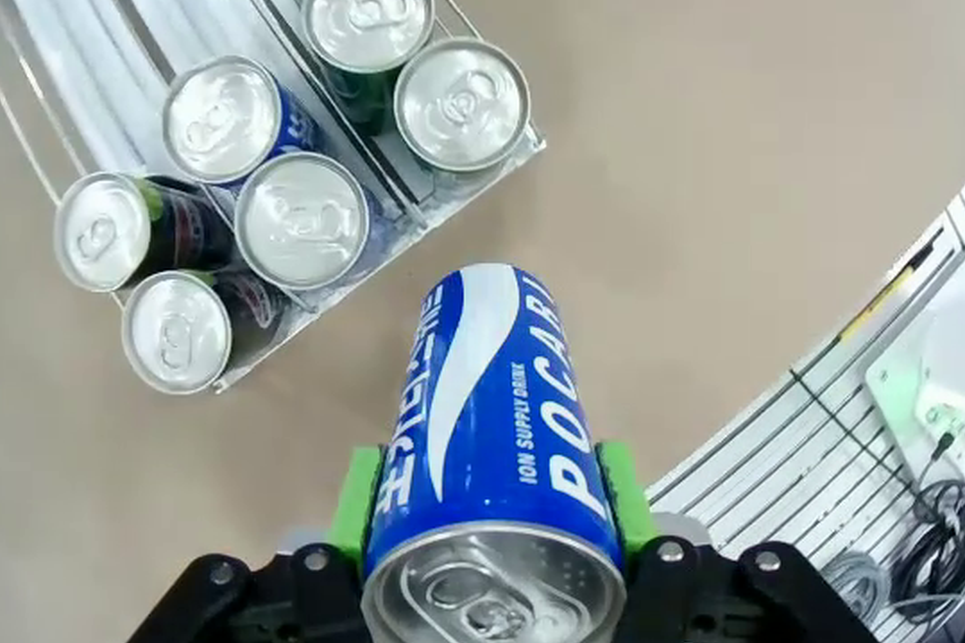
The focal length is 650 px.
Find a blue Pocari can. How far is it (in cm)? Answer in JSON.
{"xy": [495, 582], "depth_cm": 10.2}
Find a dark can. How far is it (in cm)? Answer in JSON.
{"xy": [124, 226], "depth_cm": 24.3}
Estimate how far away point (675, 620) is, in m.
0.09
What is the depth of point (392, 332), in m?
0.38
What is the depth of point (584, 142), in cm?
38.6
